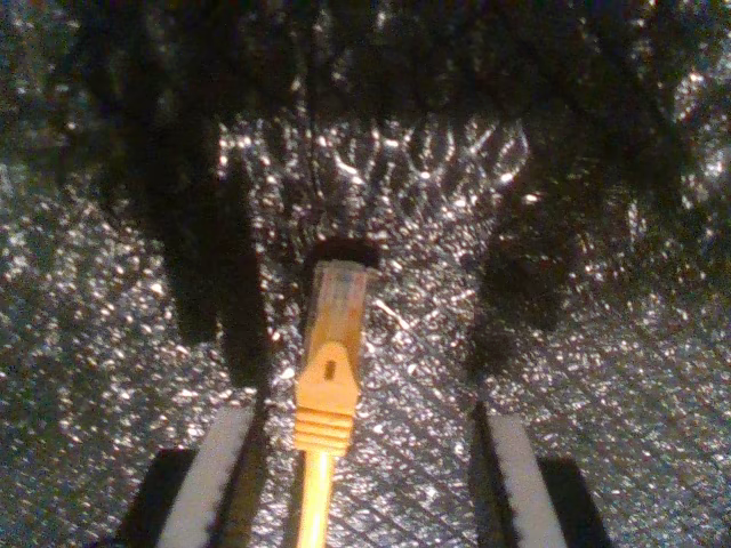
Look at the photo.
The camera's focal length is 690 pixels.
Prompt: Quick one: depth of pixel [545, 242]?
Response: 13.0 centimetres

Prompt: How long would a straight line from pixel [233, 49] to pixel [74, 148] be?
Response: 3.1 centimetres

Prompt: For the log: distance between pixel [223, 46] and pixel [107, 432]?
Response: 9.4 centimetres

Prompt: Give an estimate of the distance between pixel [545, 242] and pixel [198, 287].
Response: 6.6 centimetres

Prompt: Estimate depth: pixel [504, 250].
Response: 13.1 centimetres

Prompt: Looking at this photo, what's the depth of pixel [233, 49]?
Response: 10.4 centimetres

